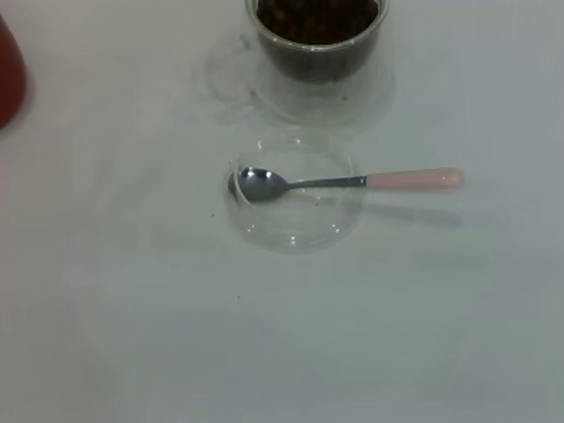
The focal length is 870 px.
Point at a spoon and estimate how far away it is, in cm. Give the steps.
Pixel: (260, 184)
Edges: (228, 185), (460, 185)
Apparent size = 460 - 228 = 232 px
Actual size ≈ 14.9 cm
Depth = focal length * actual size / apparent size = 870 * 14.9 / 232 = 55.9 cm
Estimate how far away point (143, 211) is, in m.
0.555
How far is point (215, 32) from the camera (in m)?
0.630
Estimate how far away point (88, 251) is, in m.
0.541
